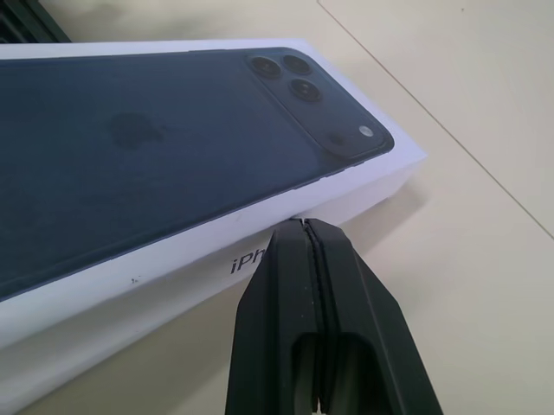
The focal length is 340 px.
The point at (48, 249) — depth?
7.4 cm
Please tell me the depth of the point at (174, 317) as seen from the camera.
10.0 cm
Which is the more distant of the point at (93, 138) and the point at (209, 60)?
the point at (209, 60)
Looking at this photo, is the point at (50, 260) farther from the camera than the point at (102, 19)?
no
